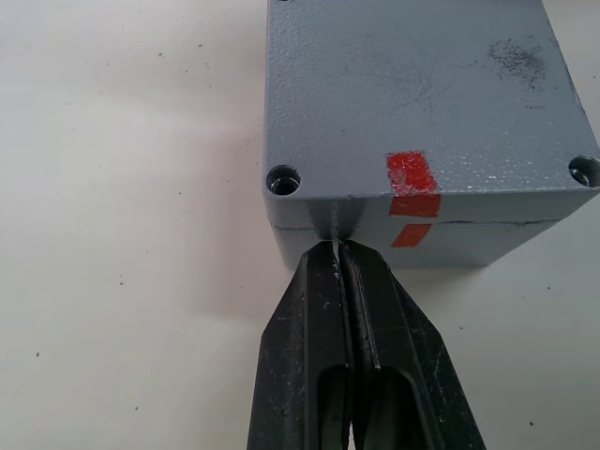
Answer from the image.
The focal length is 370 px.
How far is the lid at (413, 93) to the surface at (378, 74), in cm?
About 1.0 cm apart.
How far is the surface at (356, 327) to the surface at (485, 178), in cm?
About 4.0 cm apart.
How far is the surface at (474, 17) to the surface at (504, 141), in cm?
About 3.8 cm apart.
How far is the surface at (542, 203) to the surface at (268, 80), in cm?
About 6.7 cm apart.
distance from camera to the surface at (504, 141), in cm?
That's 7.8 cm.
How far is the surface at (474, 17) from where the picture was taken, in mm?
Its depth is about 93 mm.
